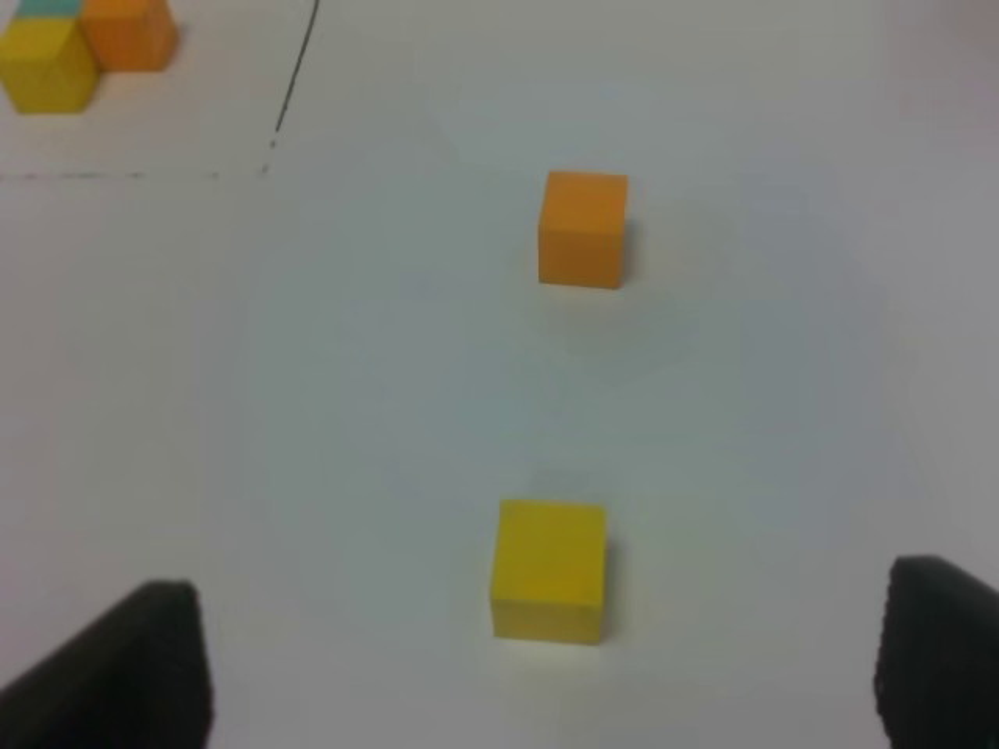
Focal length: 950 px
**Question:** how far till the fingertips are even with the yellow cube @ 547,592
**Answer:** ~138 millimetres

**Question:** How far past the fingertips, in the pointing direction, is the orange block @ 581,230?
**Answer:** ~264 millimetres

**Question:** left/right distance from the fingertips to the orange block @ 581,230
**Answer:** 36 millimetres to the right

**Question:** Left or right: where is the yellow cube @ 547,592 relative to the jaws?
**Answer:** Right

